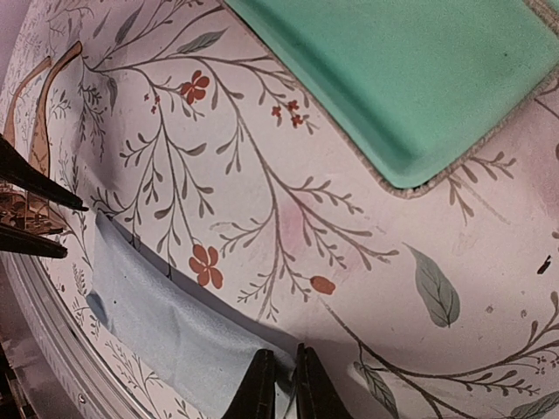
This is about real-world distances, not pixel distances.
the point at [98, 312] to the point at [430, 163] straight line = 19.1 cm
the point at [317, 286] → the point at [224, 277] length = 3.7 cm
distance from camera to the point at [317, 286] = 9.2 cm
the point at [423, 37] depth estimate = 7.2 cm
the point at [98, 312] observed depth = 15.5 cm
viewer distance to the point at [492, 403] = 6.4 cm
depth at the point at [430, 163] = 6.4 cm
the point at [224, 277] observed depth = 10.9 cm
